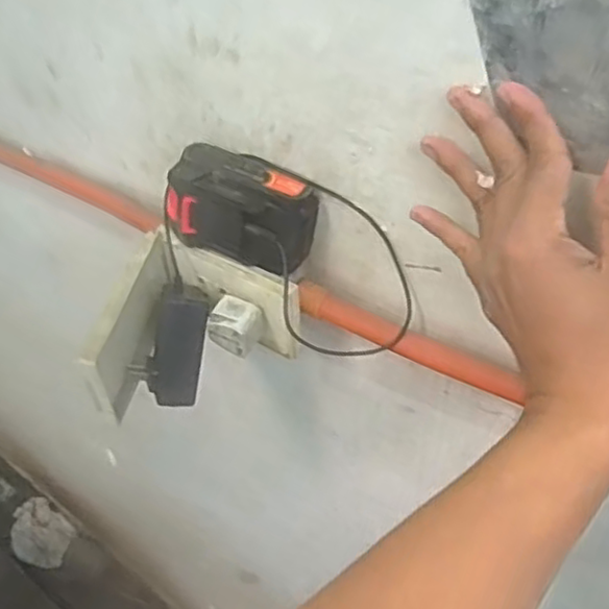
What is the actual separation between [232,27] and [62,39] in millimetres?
198

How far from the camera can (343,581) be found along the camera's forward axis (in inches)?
13.51

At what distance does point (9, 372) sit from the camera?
1797mm

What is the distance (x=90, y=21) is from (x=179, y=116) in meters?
0.108

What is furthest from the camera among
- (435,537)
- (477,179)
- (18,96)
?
(18,96)

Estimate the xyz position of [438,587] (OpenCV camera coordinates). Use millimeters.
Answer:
(57, 121, 329)

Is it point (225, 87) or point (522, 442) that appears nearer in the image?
point (522, 442)

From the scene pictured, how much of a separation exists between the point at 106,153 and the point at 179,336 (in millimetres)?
220

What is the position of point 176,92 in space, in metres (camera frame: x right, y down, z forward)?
(-0.101, -0.168, 0.530)

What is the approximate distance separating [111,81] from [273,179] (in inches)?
7.39

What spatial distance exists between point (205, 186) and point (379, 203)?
127 mm

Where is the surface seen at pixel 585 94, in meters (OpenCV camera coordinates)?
(0.141, -0.107, 0.354)

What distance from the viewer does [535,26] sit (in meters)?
0.345

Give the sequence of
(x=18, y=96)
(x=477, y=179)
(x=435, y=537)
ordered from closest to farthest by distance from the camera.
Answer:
1. (x=435, y=537)
2. (x=477, y=179)
3. (x=18, y=96)

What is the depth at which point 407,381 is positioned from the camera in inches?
23.48

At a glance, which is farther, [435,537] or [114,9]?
[114,9]

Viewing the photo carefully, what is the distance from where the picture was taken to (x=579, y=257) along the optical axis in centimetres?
34.7

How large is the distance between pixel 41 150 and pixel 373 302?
0.414 metres

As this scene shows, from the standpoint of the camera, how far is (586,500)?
0.342 meters

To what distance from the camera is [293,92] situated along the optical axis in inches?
17.98

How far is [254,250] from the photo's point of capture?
52.3cm

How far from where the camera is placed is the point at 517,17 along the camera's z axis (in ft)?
1.139

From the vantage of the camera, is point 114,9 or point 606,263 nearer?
point 606,263
